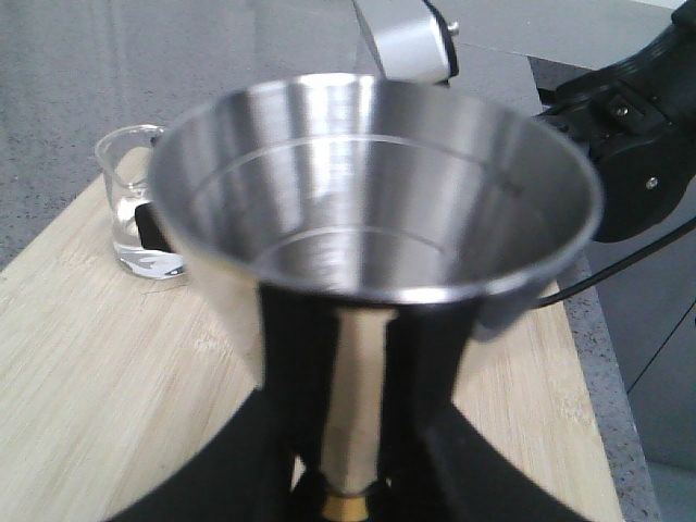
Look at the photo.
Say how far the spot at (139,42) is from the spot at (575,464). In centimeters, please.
54.4 centimeters
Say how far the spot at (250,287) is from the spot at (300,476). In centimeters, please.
3.9 centimeters
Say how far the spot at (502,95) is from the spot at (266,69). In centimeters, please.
26.0 centimeters
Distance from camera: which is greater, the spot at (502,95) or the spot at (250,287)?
the spot at (502,95)
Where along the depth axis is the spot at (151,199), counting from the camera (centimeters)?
6.7 centimeters
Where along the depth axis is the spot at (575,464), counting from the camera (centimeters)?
21.7 centimeters
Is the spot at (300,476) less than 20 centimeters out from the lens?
yep
